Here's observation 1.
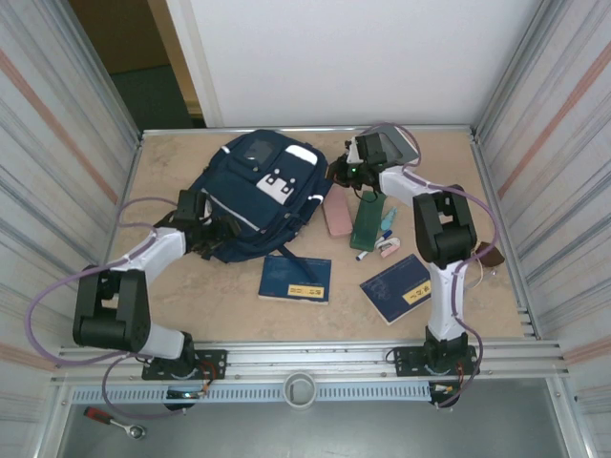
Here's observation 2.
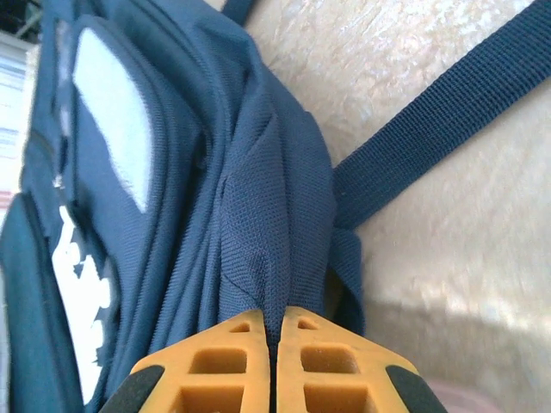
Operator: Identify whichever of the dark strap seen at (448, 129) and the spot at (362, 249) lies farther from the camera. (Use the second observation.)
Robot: The spot at (362, 249).
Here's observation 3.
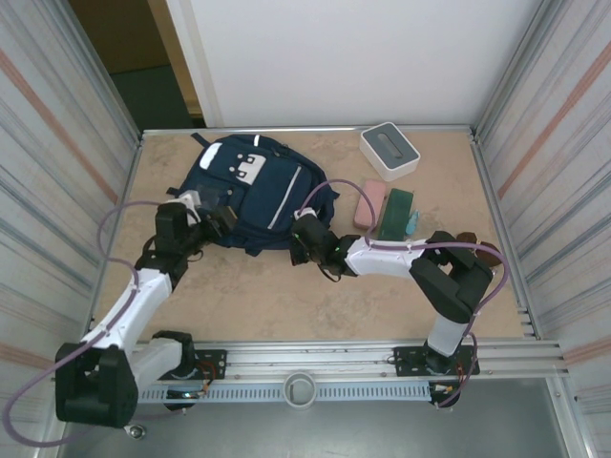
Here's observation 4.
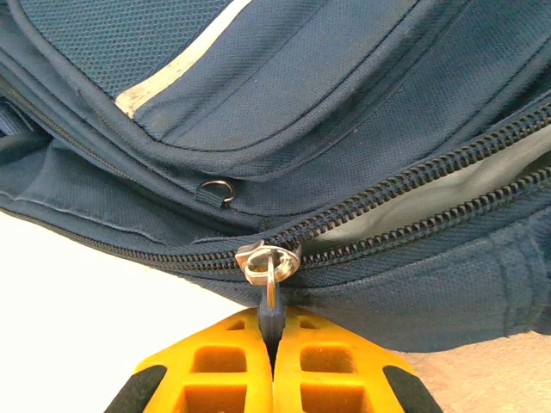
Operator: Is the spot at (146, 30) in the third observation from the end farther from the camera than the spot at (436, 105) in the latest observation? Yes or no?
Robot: Yes.
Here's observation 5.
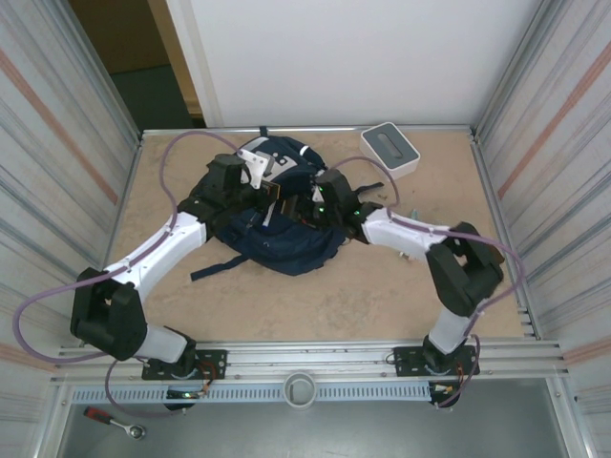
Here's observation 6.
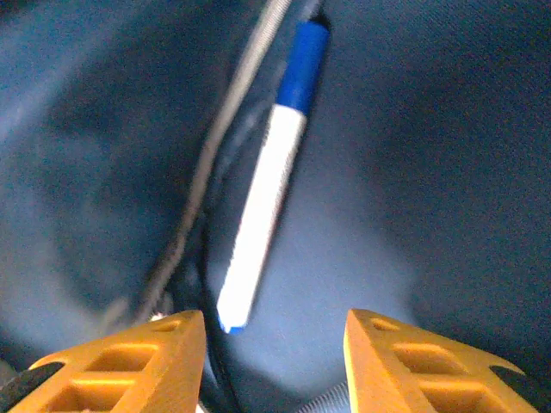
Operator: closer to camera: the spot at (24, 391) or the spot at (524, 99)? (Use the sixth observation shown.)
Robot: The spot at (24, 391).
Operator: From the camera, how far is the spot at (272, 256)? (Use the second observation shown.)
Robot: 90 millimetres.
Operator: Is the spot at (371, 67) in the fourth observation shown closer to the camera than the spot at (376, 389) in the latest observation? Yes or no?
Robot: No.
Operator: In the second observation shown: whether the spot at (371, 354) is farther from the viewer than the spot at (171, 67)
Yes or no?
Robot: No.
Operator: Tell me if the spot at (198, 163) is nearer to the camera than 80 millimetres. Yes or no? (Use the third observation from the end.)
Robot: No.
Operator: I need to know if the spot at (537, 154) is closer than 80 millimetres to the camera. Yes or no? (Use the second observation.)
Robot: No.
